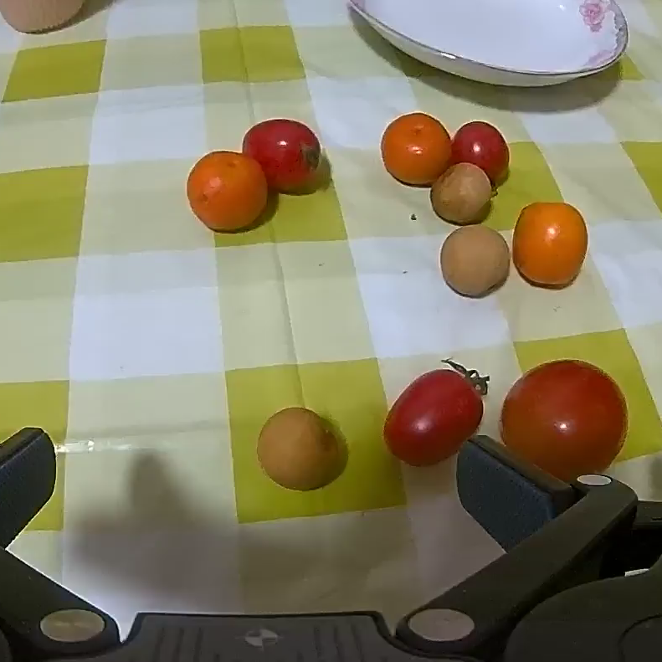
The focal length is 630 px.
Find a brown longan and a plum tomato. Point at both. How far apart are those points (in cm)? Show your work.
Brown longan: pixel (301, 449), depth ~ 17.9 cm
Plum tomato: pixel (433, 417), depth ~ 18.5 cm
Gap in the image plane ~ 4.2 cm
Depth gap = 18.5 - 17.9 = 0.6 cm
Total distance = sqrt(gap in the image plane**2 + depth gap**2) = sqrt(4.2**2 + 0.6**2) = 4.2 cm
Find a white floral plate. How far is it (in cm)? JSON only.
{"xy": [479, 3], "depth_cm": 35.4}
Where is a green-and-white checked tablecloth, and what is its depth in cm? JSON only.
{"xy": [135, 232], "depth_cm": 25.3}
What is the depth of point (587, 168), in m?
0.28
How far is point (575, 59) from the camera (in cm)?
31.5
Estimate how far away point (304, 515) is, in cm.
18.7
